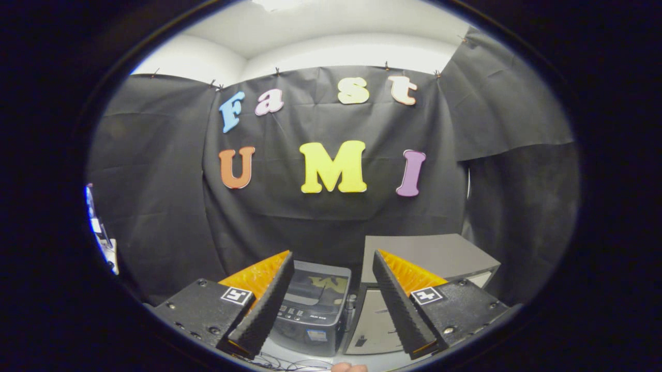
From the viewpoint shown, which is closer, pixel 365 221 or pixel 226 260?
pixel 365 221

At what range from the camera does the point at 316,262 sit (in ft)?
1.492

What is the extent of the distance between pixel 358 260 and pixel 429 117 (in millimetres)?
515

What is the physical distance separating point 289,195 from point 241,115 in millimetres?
364

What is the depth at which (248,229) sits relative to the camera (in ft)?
1.579

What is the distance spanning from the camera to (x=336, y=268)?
1.460 feet

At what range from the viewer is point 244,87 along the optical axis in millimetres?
436

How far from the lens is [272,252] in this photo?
0.475 m

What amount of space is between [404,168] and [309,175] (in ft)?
0.826

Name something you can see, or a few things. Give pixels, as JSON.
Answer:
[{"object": "pale worktop", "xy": [372, 361]}, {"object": "person", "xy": [349, 367]}, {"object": "grey box-like cabinet", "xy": [429, 258]}]

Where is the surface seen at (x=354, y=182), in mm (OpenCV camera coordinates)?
(47, -20, 421)

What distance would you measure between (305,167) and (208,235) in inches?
21.62

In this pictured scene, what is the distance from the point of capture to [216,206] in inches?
19.54

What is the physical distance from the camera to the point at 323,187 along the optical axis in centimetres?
43.4

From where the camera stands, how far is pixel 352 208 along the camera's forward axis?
1.411 ft

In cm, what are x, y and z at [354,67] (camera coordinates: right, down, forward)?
(5.9, -43.6, 38.0)

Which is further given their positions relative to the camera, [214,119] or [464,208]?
[214,119]
